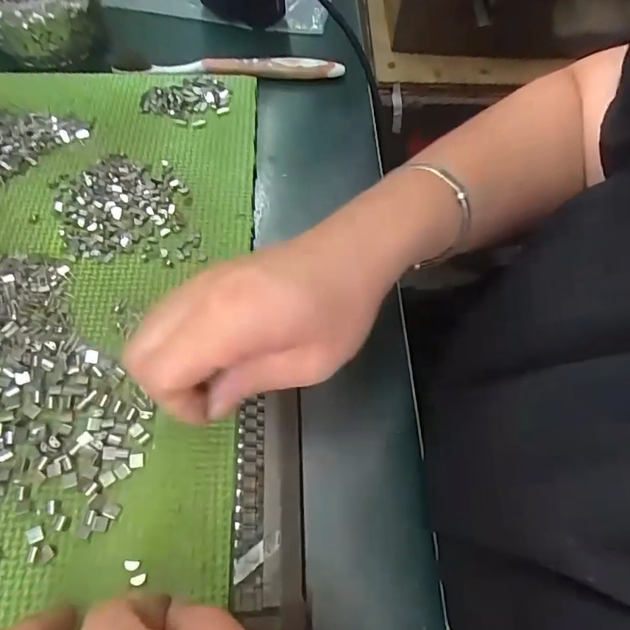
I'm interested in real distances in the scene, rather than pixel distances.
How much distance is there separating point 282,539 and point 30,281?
20.6 centimetres

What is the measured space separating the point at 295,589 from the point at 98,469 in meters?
0.109

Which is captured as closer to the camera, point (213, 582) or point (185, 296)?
point (185, 296)

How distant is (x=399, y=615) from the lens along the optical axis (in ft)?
0.701

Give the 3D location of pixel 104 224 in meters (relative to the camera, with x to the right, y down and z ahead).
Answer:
(-0.134, -0.058, 0.295)

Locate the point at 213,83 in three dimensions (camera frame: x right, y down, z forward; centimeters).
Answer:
(-7.9, -18.0, 36.0)

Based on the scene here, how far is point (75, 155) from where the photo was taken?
325 mm

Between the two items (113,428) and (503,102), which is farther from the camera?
(503,102)

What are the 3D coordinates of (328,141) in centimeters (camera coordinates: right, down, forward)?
(1.0, -13.3, 35.5)

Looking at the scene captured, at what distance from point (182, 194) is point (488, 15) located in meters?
0.301

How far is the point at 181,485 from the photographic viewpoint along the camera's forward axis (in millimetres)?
228

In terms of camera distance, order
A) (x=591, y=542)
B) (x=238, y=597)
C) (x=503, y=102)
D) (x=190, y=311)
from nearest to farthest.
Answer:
(x=591, y=542) → (x=190, y=311) → (x=238, y=597) → (x=503, y=102)

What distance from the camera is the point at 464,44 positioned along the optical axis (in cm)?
40.7

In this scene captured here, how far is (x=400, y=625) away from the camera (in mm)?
212

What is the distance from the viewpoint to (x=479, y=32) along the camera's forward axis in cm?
39.9

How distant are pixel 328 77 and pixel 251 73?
0.064 m

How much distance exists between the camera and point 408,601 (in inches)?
8.48

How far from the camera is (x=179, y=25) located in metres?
0.435

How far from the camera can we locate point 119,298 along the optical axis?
275mm

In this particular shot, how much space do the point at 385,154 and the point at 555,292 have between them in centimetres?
30.5

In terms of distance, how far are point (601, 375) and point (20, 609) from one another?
251mm

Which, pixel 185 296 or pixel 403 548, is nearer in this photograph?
pixel 185 296

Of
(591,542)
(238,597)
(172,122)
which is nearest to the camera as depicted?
(591,542)
